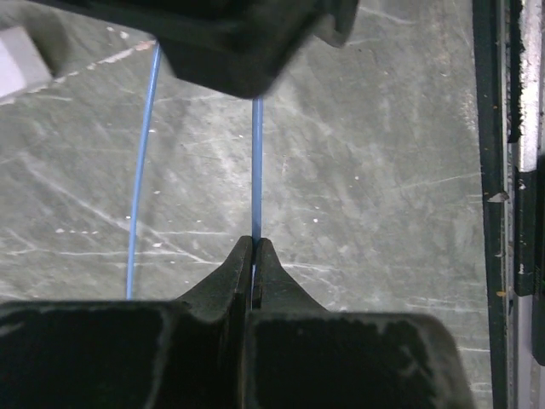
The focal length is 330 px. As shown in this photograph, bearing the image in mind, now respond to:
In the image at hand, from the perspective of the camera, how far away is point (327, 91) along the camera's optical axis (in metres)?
0.21

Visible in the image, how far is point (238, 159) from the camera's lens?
0.23 m

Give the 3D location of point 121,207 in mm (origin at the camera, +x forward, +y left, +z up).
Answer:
(260, 117, -1)

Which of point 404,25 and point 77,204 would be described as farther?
point 77,204

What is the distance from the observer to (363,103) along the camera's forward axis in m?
0.21

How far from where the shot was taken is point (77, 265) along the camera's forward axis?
0.29m

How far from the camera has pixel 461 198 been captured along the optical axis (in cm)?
23.6

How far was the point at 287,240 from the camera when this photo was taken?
264mm

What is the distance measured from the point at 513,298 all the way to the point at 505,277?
0.89 inches

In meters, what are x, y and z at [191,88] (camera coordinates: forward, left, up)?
(0.212, 0.051, 0.076)

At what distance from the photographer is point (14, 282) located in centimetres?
30.8

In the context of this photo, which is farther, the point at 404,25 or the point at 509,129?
the point at 509,129

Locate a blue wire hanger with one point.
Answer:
[257, 171]

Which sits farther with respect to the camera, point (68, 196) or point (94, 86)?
point (68, 196)

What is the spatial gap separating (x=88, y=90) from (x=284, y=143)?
0.13 m

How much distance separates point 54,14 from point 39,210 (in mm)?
148

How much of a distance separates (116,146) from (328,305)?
0.700 feet

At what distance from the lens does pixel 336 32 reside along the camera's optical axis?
0.417ft
